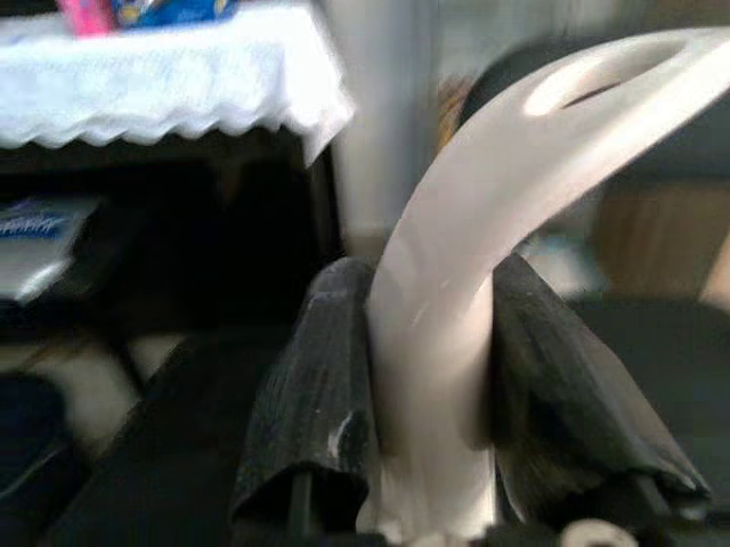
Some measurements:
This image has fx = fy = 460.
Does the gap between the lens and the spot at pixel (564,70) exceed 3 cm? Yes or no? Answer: Yes
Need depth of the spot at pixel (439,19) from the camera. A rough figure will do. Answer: 98 cm
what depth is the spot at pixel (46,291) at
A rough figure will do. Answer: 63 cm
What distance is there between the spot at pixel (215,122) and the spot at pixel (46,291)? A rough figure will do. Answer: 34 cm
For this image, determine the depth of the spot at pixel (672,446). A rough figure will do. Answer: 6 cm
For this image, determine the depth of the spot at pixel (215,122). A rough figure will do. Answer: 56 cm
